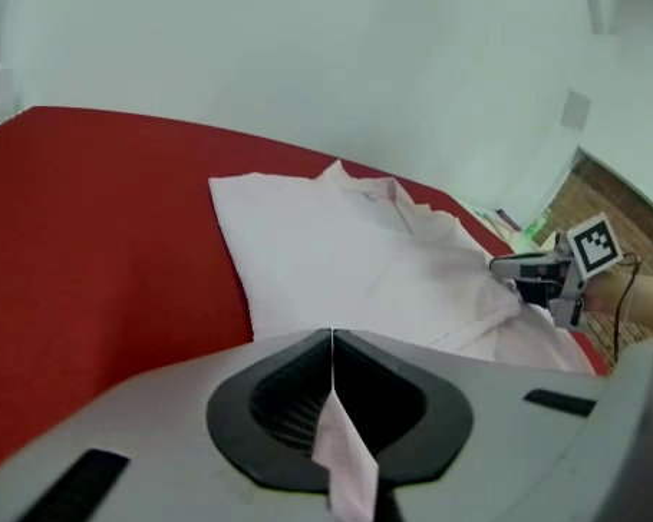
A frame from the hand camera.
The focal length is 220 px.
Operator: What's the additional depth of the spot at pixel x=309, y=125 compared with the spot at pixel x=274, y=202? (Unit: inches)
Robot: 7.4 in.
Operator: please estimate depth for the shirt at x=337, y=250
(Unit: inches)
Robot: 8.3 in.
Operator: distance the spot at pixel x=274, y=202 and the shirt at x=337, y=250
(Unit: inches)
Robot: 3.3 in.
